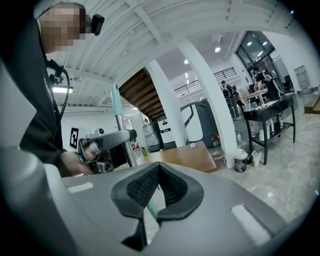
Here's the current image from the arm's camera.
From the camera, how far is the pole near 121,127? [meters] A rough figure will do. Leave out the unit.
0.17
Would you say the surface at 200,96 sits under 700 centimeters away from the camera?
Yes.
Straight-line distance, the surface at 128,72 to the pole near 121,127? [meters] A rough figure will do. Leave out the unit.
2.02
